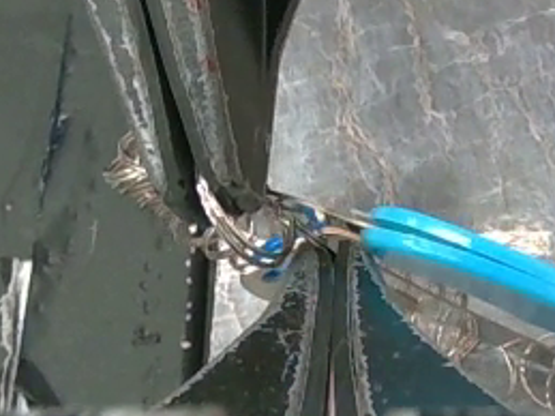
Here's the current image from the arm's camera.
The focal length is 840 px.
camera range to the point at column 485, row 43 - 29.3 cm
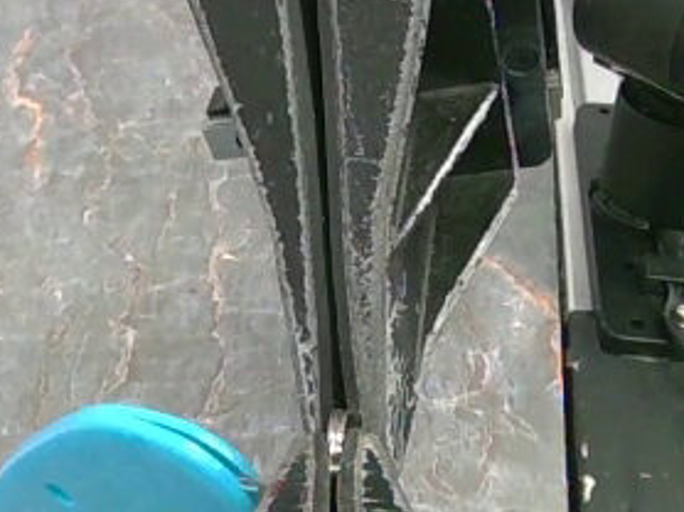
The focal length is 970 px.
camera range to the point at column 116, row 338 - 40.1 cm
